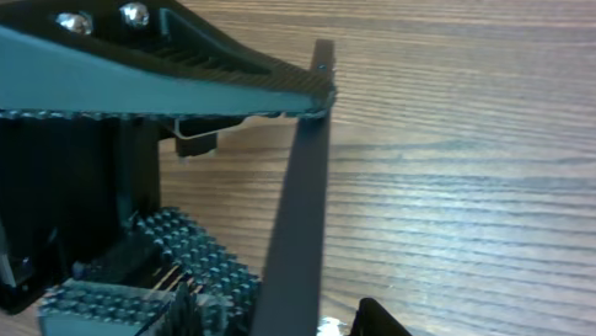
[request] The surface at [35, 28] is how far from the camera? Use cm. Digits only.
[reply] 7.9
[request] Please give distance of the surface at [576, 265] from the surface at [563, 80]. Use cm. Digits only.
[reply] 12.3
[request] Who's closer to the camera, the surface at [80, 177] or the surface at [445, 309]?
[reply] surface at [80, 177]
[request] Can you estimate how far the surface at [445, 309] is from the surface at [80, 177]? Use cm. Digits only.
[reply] 21.6
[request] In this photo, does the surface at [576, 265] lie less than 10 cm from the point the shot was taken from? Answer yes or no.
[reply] No
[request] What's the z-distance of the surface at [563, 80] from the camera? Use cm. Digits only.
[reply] 27.5
